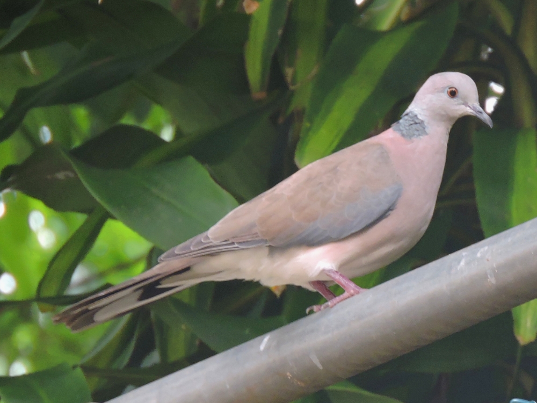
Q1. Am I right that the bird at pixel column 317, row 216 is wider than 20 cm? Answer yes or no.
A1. No.

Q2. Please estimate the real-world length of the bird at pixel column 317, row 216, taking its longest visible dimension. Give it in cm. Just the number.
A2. 24.7

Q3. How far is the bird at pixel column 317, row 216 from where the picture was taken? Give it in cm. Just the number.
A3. 54.3

